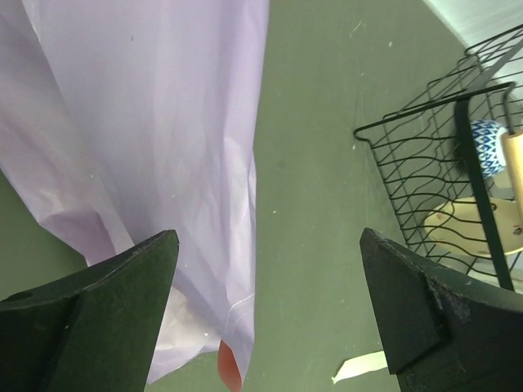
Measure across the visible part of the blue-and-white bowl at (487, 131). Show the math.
Physical size: about 10.2 cm
Edge pixels: (488, 120), (488, 176)
Size in the image = 176 - 120 = 56 px
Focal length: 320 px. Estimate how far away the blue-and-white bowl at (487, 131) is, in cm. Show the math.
Distance from the camera = focal length * physical size / size in the image = 320 * 10.2 / 56 = 58.3 cm
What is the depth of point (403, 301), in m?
0.102
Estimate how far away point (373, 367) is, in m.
0.470
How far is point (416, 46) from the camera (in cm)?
52.8
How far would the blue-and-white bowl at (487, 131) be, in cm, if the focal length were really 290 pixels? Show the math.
Distance from the camera = focal length * physical size / size in the image = 290 * 10.2 / 56 = 52.8 cm
